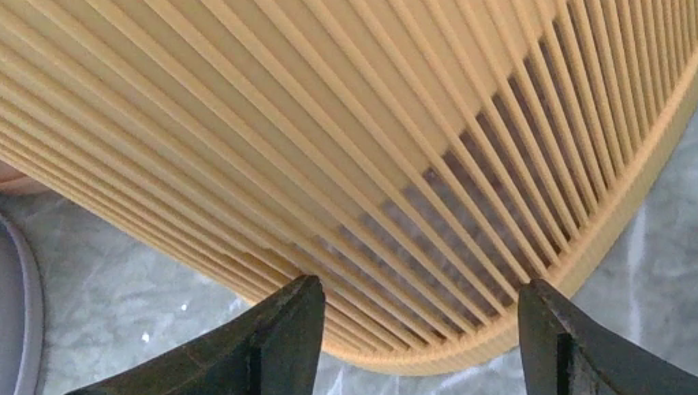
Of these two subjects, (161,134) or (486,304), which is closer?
(161,134)

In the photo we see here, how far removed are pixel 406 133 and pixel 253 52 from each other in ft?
0.115

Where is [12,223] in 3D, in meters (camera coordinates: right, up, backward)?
(-0.184, -0.015, -0.360)

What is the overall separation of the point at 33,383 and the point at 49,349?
1.7cm

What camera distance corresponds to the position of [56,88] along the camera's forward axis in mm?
106

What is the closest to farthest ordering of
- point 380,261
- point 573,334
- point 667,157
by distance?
point 573,334
point 380,261
point 667,157

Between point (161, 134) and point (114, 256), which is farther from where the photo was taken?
point (114, 256)

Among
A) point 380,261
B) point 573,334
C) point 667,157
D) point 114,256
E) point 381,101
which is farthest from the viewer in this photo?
point 114,256

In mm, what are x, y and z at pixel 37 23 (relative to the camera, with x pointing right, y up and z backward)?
(-45, 26, -97)

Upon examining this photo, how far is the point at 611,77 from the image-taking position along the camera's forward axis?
6.11 inches

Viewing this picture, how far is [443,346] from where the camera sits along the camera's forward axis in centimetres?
18.9

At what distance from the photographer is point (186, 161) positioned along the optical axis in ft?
0.392

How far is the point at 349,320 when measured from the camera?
0.584 ft

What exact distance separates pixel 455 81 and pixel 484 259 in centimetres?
5.4

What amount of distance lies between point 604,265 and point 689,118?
63 millimetres

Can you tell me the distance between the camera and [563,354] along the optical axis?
0.299ft

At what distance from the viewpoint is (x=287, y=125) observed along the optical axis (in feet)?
0.365

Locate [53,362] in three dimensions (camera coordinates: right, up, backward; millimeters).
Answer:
(-141, -80, -308)

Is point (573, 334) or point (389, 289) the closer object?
point (573, 334)

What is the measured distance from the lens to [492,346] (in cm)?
19.0

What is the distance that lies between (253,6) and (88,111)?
0.036 metres

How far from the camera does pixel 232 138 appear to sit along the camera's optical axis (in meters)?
0.114
